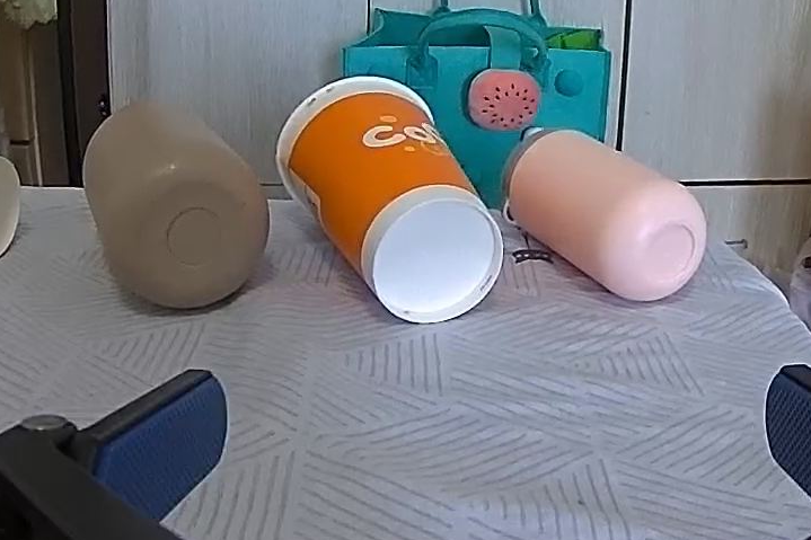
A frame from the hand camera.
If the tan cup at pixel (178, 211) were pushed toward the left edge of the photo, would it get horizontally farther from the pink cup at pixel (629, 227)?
yes
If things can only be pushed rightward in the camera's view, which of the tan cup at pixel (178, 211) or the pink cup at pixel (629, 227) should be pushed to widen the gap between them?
the pink cup
